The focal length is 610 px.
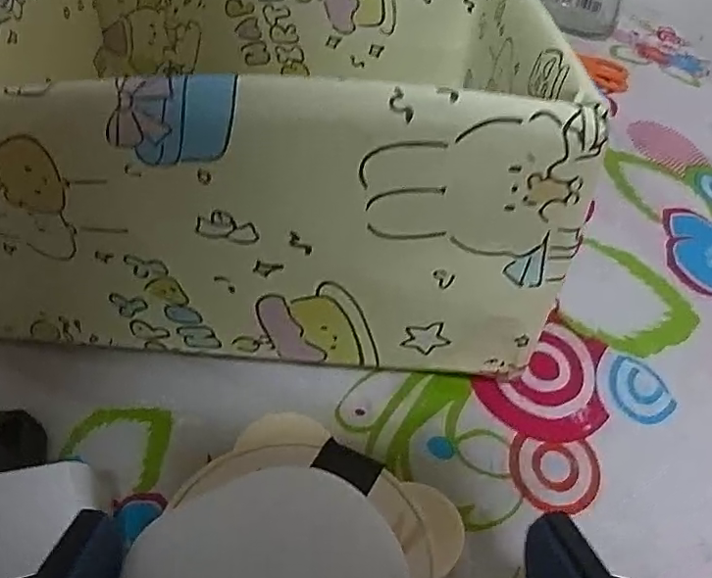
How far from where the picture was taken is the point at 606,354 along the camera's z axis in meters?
0.201

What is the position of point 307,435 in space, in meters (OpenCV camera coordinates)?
(-0.013, 0.041, 0.164)

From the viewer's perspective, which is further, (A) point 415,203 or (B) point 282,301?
(B) point 282,301

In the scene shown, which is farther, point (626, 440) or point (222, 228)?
point (626, 440)

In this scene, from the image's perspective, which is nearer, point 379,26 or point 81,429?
point 81,429

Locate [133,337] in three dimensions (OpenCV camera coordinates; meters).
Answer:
(-0.069, 0.014, 0.179)

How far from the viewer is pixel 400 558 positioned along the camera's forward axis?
4.07 inches

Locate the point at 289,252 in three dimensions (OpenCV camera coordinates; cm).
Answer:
(-1.6, -0.9, 14.7)

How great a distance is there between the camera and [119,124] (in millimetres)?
120

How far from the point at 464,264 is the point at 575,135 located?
4.4 cm

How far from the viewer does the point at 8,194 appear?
0.134m

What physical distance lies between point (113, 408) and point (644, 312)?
19.5 centimetres

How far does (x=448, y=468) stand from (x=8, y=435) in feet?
0.446

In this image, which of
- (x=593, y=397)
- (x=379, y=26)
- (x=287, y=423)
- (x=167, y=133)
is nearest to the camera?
(x=167, y=133)

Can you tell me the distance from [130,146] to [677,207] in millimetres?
255

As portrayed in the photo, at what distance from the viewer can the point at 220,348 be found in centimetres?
18.1

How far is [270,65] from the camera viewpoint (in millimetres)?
260

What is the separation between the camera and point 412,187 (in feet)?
0.433

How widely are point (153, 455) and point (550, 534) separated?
0.117m

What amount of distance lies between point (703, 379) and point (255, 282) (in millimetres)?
164

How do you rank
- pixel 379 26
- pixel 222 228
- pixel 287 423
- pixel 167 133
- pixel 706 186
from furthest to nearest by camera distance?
1. pixel 706 186
2. pixel 379 26
3. pixel 287 423
4. pixel 222 228
5. pixel 167 133

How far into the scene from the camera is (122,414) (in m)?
0.174

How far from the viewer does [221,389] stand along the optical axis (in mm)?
183
